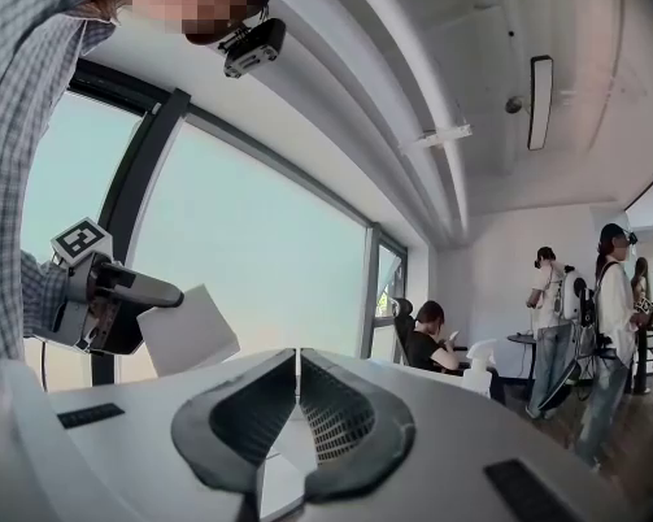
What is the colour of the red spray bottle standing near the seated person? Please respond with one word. White
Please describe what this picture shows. The picture shows a room with large windows, seen past a pair of dark gripper jaws, with a person in a checked shirt holding a device and a pale object at the left and several other people in the background.
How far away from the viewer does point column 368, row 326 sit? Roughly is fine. 5 ft.
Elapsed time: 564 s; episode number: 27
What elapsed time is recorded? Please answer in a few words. 564 seconds
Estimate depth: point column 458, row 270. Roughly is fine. 9 ft.
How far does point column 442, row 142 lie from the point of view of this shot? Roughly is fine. 3 ft.
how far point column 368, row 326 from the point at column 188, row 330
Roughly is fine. 5 ft.
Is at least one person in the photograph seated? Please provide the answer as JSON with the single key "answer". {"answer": "yes"}
